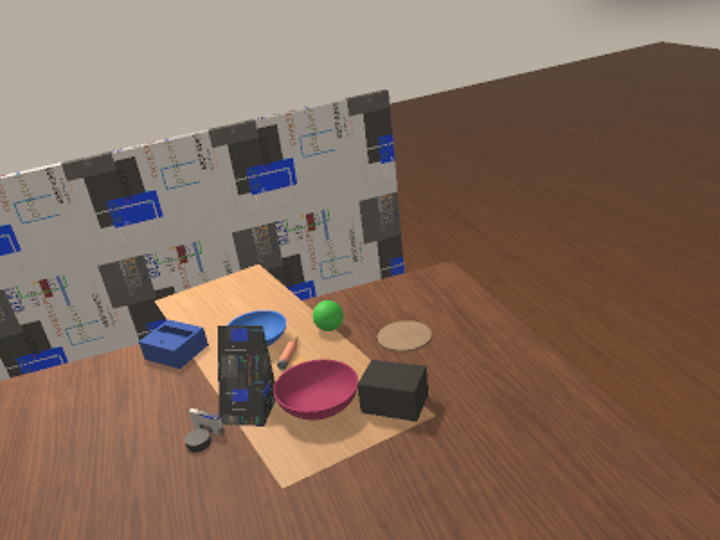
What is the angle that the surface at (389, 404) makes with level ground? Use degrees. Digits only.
90

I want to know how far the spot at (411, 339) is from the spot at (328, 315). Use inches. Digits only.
6.0

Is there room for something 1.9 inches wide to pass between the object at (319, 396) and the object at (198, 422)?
Yes

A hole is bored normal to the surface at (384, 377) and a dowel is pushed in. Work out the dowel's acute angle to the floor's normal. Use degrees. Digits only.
1

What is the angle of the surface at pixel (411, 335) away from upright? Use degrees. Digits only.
90

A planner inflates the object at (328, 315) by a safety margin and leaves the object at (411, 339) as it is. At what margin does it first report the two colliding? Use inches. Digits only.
2.8

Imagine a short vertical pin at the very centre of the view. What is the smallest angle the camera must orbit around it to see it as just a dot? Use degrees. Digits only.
63

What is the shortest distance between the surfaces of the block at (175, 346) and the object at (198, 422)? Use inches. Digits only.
6.8

